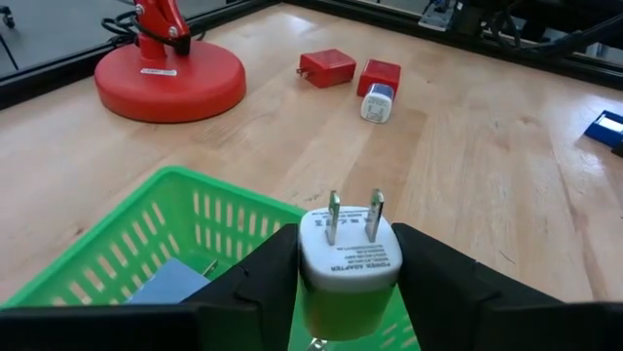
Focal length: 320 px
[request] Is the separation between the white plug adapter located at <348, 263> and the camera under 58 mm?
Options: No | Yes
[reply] No
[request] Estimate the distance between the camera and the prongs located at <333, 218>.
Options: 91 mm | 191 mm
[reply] 91 mm
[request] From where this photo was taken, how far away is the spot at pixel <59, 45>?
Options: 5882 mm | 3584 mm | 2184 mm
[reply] 2184 mm
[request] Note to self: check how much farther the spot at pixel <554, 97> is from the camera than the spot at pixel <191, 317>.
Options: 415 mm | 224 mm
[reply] 415 mm
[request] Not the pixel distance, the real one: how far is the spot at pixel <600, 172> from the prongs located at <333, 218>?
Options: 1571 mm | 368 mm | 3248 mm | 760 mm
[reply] 368 mm
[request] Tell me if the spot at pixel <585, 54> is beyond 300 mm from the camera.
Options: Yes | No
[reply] Yes
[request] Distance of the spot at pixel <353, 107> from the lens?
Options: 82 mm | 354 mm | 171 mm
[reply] 354 mm
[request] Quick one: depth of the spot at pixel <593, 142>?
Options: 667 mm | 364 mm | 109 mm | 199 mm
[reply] 364 mm
